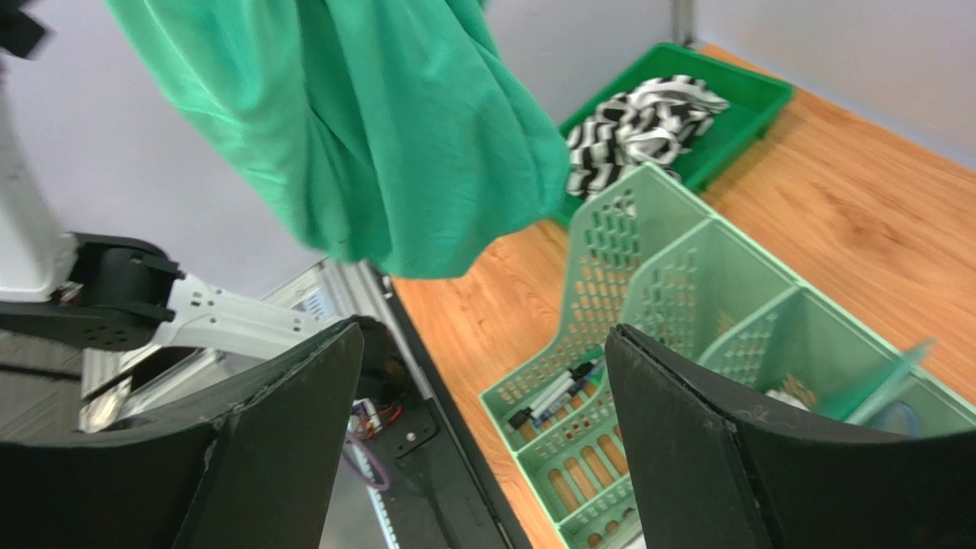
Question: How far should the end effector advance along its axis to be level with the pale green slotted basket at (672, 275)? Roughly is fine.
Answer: approx. 178mm

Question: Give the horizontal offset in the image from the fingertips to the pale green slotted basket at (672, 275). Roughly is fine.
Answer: right 160mm

